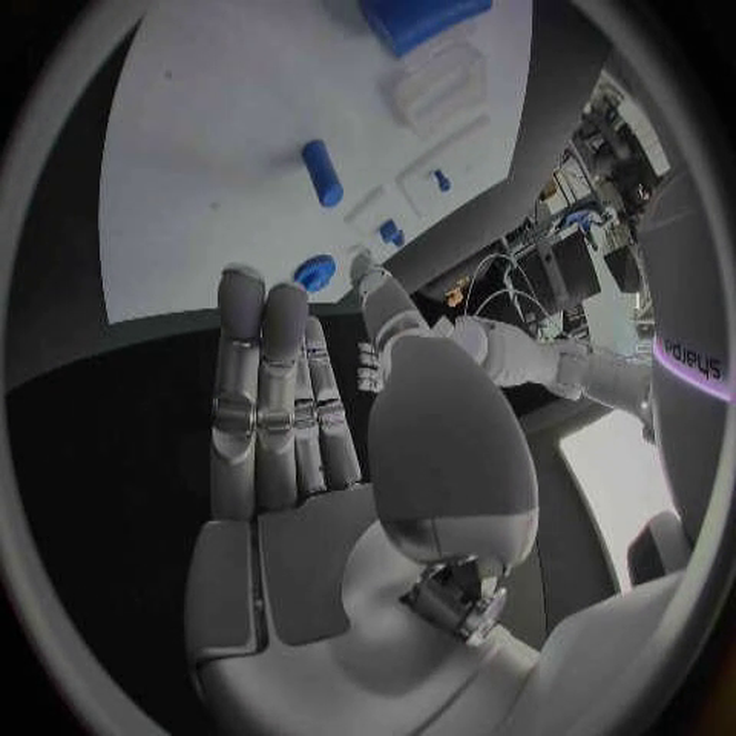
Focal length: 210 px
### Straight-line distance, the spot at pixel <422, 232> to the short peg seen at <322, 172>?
About 27.3 cm.

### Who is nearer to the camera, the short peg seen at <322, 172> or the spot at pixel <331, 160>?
The short peg seen at <322, 172>.

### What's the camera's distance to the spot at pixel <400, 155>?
About 15.3 cm.

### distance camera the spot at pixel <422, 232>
About 32.5 cm.

